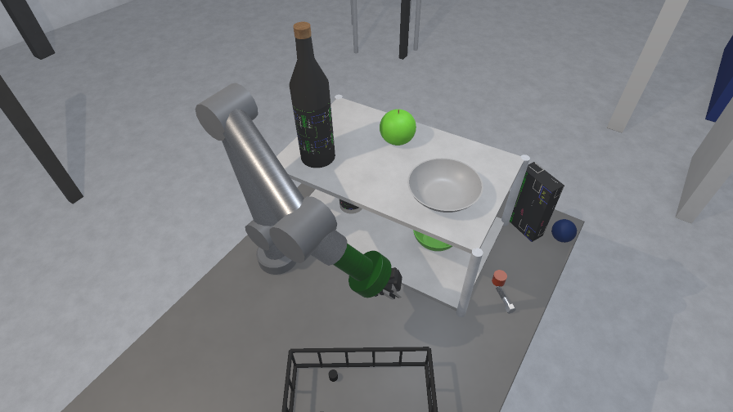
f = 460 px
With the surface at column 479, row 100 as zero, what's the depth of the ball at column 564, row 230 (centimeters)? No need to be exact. -146 centimetres
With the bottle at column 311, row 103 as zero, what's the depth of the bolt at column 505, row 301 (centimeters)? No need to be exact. 13 centimetres
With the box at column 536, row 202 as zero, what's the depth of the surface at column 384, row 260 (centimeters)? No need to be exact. -27 centimetres
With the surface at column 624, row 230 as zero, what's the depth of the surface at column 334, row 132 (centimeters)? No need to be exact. -84 centimetres
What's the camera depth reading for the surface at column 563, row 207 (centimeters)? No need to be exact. 200 centimetres
